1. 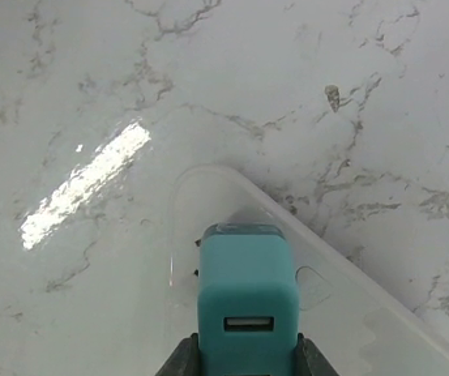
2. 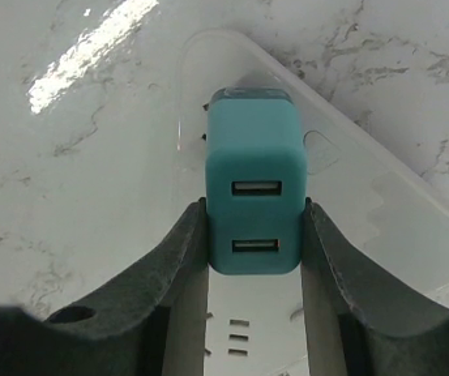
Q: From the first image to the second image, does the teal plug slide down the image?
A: no
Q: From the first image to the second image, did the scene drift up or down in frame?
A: up
